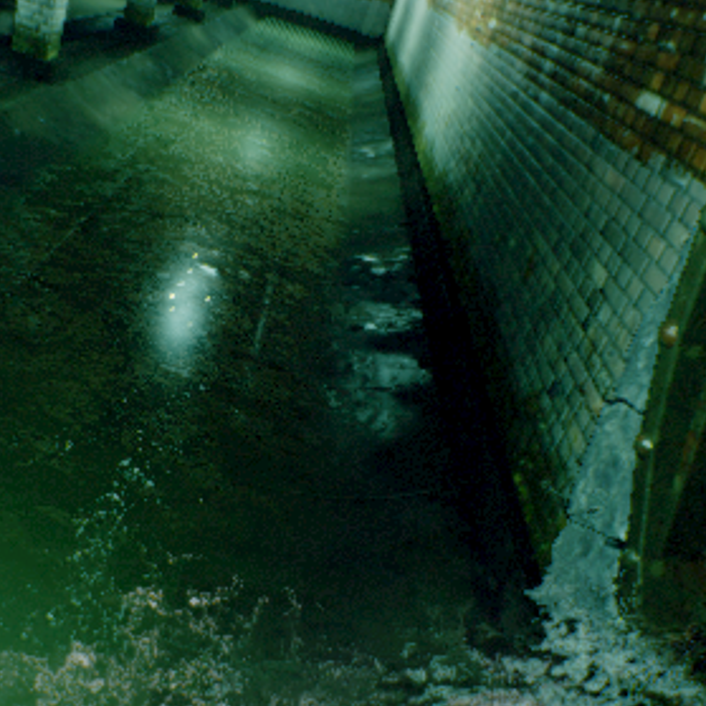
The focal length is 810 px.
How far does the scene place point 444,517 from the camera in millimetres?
4174

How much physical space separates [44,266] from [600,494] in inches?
186

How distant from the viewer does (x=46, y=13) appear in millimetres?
8933

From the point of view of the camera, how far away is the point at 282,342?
6053mm

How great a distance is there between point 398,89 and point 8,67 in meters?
8.98

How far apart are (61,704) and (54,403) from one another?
6.86ft

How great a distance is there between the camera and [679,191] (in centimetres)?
343

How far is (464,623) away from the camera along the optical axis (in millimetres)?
3492

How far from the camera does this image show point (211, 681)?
312 centimetres

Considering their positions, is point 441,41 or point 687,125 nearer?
point 687,125

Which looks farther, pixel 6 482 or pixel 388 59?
pixel 388 59

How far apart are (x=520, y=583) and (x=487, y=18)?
23.1 feet

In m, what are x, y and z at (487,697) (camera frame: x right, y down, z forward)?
(0.50, 1.33, 3.13)

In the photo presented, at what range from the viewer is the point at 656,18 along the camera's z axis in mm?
4154

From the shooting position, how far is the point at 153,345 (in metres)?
5.64

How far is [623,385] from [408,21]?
17.8 meters

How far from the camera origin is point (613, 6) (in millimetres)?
4839

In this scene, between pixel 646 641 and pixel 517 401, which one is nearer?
pixel 646 641

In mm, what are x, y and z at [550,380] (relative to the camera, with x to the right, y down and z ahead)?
(947, 150, 4131)

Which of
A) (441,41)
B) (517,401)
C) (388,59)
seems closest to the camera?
(517,401)

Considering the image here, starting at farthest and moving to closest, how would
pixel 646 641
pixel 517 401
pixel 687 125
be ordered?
pixel 517 401 > pixel 687 125 > pixel 646 641

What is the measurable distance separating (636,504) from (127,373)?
3.68 meters

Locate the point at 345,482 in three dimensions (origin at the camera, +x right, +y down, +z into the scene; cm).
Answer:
(-6, 74, 456)
